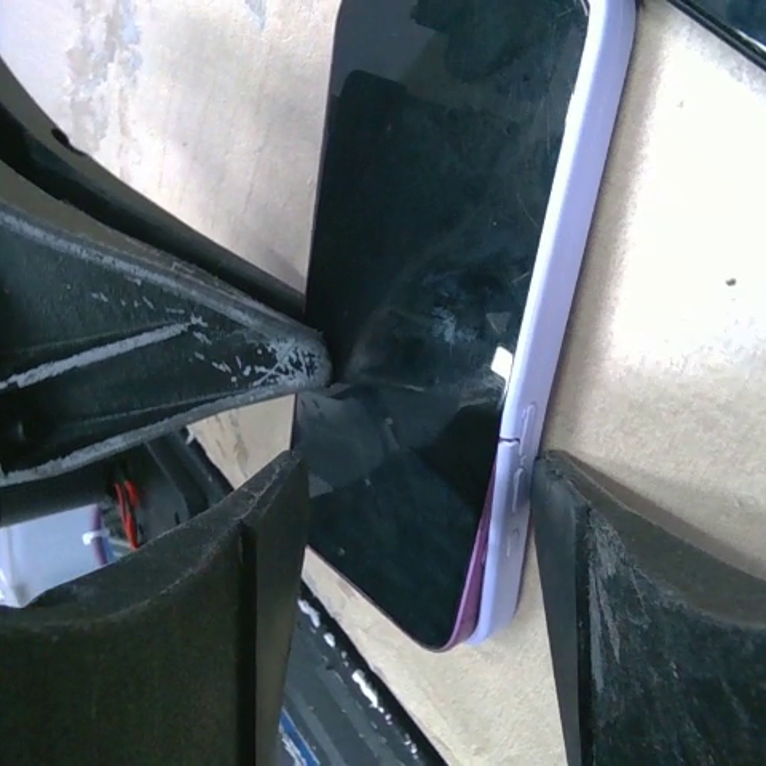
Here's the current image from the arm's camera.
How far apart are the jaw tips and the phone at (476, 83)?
78 mm in a straight line.

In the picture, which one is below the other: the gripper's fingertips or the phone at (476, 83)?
The gripper's fingertips appear below the phone at (476, 83) in the picture.

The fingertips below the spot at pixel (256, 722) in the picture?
No.

